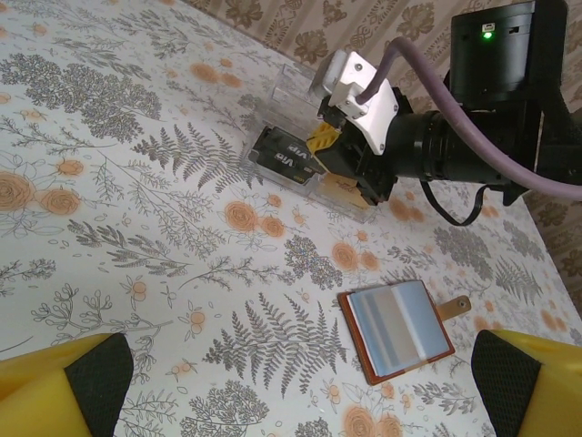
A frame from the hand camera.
Prompt: How far does the camera sit from the dark card at (x=287, y=150)? In meters, please. Tell me briefly.
Response: 0.448 metres, roughly.

Prompt: From this vantage point, how far off is the spot at pixel (x=464, y=90)? In meters, please. Tell me briefly.
Response: Maybe 0.254 metres.

Prompt: How far does the spot at pixel (x=331, y=402) lie from the point of view of this shot? In meters, please. Tell me briefly.
Response: Maybe 0.346 metres.

